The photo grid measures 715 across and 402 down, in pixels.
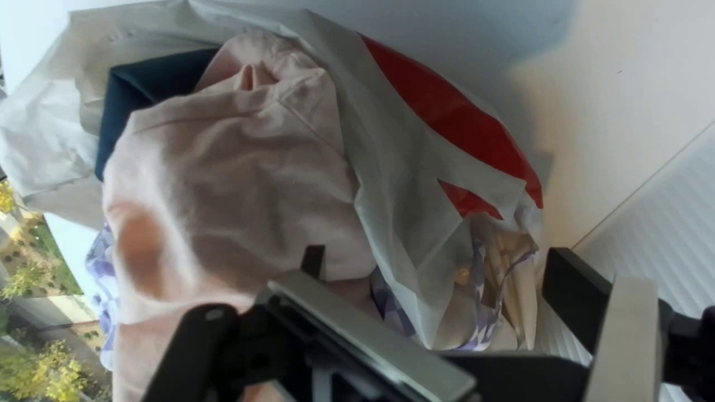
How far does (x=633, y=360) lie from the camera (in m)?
0.08

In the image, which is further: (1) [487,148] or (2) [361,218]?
(1) [487,148]

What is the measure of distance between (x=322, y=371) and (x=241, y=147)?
0.10 m

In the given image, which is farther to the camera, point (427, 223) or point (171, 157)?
point (427, 223)

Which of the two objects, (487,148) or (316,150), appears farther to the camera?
(487,148)

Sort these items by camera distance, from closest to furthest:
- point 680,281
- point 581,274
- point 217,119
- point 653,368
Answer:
point 653,368 → point 581,274 → point 217,119 → point 680,281

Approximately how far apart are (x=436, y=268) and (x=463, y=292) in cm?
2.9

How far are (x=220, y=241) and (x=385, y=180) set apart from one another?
0.248 ft

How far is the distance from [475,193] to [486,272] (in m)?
0.06

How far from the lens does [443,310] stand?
0.21 metres

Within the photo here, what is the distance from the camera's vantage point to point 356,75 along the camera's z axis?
0.19 meters

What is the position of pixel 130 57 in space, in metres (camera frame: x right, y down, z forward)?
(-0.105, -0.067, 0.188)

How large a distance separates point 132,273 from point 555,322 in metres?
0.24

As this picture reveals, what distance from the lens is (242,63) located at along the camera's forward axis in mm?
172

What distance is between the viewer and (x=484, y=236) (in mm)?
248

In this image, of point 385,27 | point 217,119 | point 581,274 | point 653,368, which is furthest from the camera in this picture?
point 385,27

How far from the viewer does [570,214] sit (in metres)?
0.28

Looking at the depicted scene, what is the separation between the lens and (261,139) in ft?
0.54

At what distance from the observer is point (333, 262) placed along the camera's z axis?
7.61 inches

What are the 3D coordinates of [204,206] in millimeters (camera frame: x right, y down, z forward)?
(-58, 1, 153)

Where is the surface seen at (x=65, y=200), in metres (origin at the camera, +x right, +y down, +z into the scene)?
(-0.181, -0.002, 0.252)

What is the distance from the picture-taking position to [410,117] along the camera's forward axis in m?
0.21

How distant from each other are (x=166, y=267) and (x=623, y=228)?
25.4 centimetres
